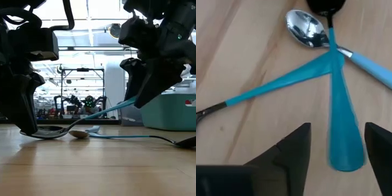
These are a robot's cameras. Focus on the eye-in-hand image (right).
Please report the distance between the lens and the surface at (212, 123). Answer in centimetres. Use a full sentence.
Along the camera's viewing axis, the surface at (212, 123) is 15.8 cm out.
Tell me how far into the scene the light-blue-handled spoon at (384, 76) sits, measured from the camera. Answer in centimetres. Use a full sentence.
The light-blue-handled spoon at (384, 76) has a depth from the camera of 15.8 cm.
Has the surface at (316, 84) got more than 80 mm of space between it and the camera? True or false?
True
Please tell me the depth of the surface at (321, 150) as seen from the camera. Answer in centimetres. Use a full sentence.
From where the picture was taken, the surface at (321, 150) is about 15.2 cm away.
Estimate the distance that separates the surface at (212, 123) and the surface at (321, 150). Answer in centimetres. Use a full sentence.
As the crow flies, the surface at (212, 123) to the surface at (321, 150) is 9.5 cm.
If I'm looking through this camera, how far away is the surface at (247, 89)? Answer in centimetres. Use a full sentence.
The surface at (247, 89) sits 16.3 cm from the camera.
